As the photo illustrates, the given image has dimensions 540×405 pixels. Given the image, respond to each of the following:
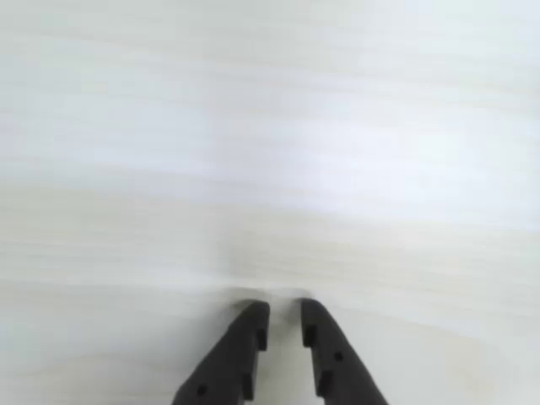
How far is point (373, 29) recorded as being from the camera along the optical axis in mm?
113

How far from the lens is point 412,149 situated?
11.4 centimetres

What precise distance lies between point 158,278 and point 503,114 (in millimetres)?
150

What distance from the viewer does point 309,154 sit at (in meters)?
0.114

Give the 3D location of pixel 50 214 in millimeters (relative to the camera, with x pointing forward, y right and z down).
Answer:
(114, -76, -3)

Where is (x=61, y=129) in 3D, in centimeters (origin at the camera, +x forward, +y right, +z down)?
(11.3, -7.1, -3.6)

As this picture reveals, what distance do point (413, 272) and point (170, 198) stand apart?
9.9 cm

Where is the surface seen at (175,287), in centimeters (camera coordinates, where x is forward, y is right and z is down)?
(11.5, -2.8, 2.6)

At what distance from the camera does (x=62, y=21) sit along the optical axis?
0.112 meters

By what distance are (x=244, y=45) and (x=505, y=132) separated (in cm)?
10.8

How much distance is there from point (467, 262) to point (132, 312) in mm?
132

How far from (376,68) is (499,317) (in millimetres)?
109

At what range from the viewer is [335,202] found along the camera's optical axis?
0.375 feet

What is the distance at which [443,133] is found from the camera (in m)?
0.114

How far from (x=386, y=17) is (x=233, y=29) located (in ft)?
0.193

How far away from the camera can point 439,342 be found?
115mm

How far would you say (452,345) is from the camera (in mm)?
116

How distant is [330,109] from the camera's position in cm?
11.3
